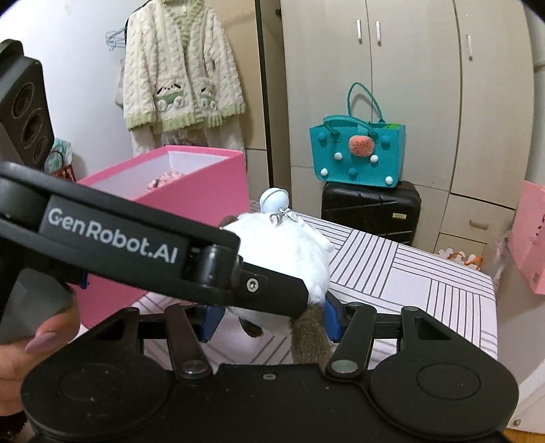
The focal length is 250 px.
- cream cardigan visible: yes
